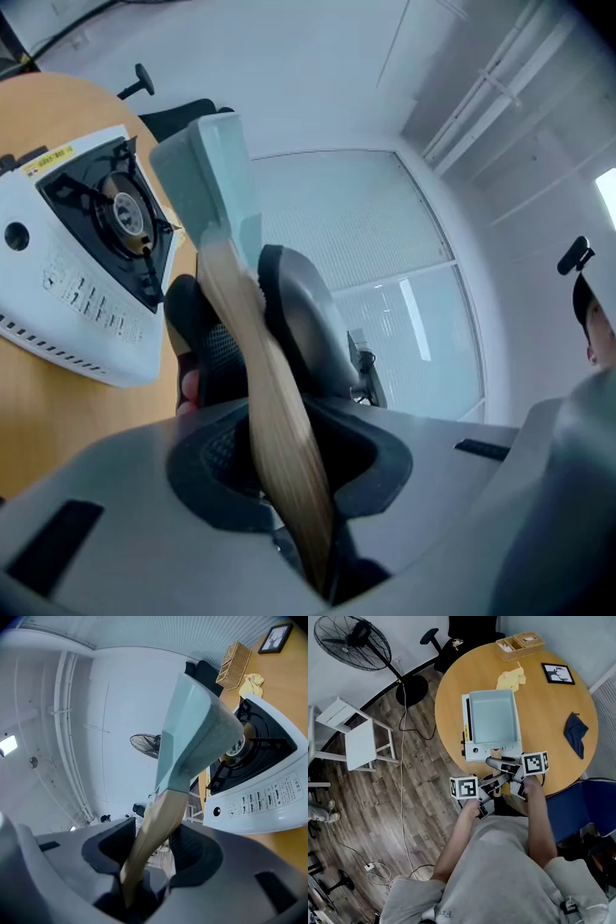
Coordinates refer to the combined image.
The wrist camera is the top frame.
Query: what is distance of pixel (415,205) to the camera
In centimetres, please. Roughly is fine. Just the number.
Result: 118
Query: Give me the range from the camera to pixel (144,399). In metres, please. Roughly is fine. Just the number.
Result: 0.21
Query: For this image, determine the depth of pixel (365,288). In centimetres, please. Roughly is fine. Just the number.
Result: 100
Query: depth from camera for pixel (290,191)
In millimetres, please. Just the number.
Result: 1014
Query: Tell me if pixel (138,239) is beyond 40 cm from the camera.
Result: no
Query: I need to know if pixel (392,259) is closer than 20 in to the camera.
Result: no
